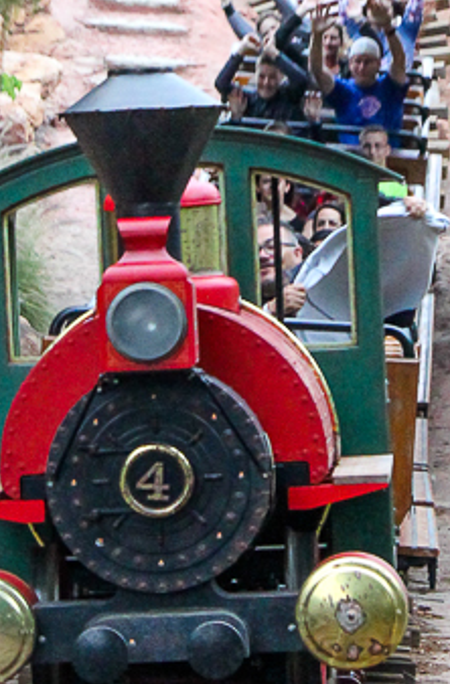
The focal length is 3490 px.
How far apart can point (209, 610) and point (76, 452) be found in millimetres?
608

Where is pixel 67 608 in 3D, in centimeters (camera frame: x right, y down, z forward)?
(-47, 80, 1047)

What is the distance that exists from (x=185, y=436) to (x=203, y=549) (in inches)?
13.4

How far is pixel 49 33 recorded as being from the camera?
1705 inches

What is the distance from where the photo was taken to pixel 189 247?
11.3 metres

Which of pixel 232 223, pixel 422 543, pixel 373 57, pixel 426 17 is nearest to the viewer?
pixel 232 223

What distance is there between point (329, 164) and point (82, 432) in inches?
61.6

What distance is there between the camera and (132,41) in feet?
144

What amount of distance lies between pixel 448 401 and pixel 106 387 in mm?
16956

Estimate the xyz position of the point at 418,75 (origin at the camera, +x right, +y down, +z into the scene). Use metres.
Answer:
(1.33, -1.83, 23.94)

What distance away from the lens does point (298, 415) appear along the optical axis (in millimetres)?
10487

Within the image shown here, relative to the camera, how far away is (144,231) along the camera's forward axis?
9.86m

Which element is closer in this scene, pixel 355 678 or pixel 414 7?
pixel 355 678

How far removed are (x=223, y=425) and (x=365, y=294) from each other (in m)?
1.58

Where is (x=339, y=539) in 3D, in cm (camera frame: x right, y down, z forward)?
(37, 65, 1142)

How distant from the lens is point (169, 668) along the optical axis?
12526 mm

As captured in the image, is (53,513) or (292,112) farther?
(292,112)

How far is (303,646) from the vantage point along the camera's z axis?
10.2 metres

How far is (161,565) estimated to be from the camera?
10.2 meters

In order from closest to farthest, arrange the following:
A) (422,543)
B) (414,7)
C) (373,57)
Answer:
(422,543) → (373,57) → (414,7)

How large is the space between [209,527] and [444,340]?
1981 centimetres

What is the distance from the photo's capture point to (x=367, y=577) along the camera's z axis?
9.82 meters
